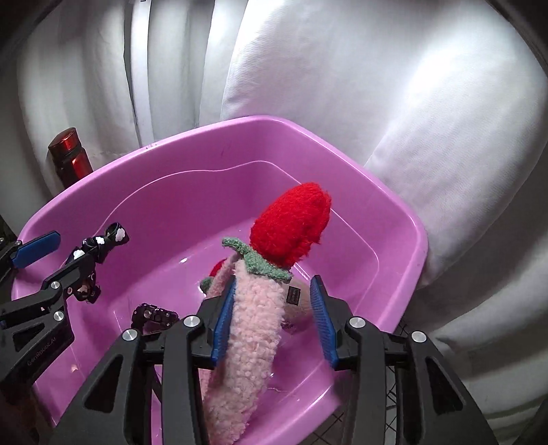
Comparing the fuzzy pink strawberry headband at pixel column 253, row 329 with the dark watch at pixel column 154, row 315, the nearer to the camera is the fuzzy pink strawberry headband.
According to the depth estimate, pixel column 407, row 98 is fifteen centimetres from the camera.
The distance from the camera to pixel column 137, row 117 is twenty-eight centimetres.
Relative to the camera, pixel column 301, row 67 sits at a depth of nineteen centimetres.
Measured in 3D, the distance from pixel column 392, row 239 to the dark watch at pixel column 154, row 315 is twenty-eight centimetres.
